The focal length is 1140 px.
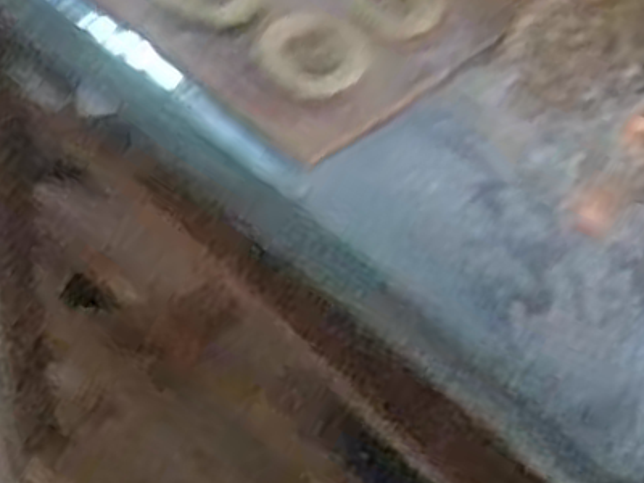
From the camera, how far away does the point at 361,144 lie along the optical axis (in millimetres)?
653

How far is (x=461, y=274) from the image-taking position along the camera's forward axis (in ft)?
1.947

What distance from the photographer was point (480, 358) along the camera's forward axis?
1.878 ft

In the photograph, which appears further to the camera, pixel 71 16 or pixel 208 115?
pixel 71 16

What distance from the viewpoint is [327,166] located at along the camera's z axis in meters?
0.641

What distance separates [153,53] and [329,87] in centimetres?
11.3

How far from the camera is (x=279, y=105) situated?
661 millimetres

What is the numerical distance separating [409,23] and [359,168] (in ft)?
0.386

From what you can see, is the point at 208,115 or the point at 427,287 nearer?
the point at 427,287

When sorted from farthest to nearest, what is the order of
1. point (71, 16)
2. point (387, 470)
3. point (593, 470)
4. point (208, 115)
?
1. point (387, 470)
2. point (71, 16)
3. point (208, 115)
4. point (593, 470)

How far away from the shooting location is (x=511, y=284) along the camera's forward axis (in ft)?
1.953

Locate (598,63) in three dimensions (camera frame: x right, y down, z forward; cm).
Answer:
(17.2, -11.2, 72.4)

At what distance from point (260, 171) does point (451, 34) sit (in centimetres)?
15.9

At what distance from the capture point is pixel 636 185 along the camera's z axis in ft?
2.151

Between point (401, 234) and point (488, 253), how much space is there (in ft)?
0.150

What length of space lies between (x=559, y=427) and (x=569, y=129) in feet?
0.648

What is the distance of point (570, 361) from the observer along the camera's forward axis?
572 mm

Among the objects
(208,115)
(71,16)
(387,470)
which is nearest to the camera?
(208,115)

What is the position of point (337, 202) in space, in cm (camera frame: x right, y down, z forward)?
(0.8, -2.2, 62.1)

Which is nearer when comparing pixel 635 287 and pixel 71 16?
pixel 635 287

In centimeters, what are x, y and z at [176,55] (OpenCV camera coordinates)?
(-8.7, -11.2, 67.7)

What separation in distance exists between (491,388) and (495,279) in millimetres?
57

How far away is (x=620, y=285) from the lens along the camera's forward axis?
23.90 inches
